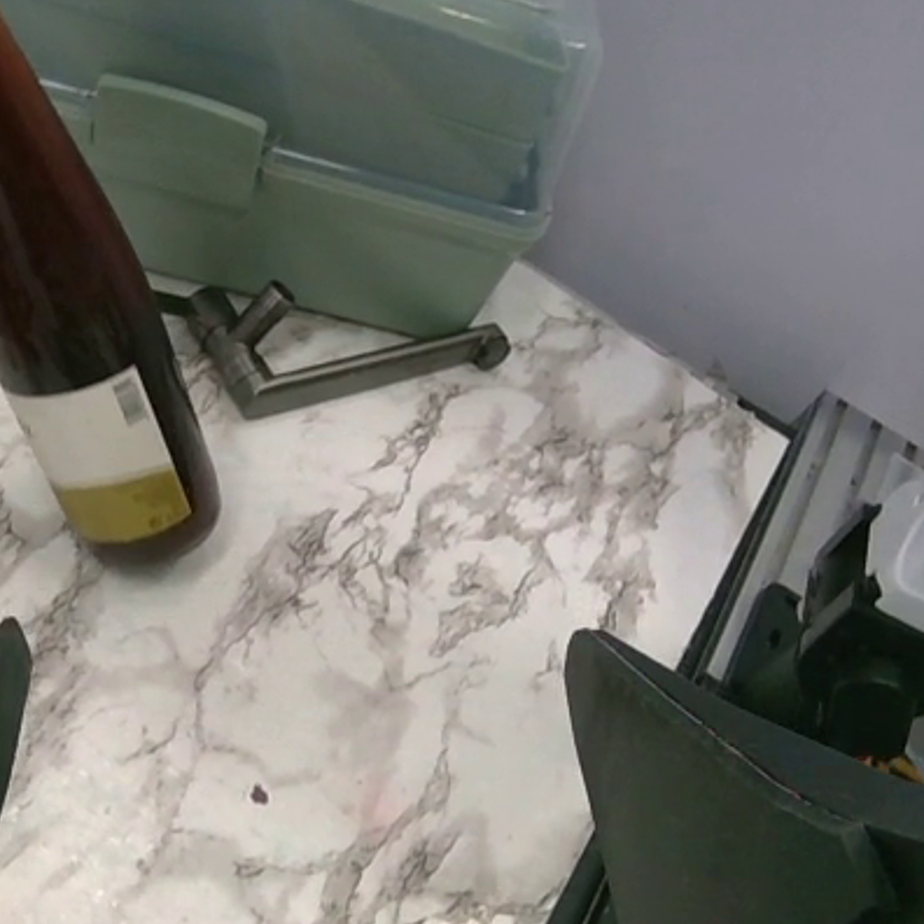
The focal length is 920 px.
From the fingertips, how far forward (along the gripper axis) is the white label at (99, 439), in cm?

approx. 20.0 cm

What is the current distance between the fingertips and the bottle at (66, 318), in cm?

approx. 25.4 cm

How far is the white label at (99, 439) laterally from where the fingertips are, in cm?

left: 9.4 cm

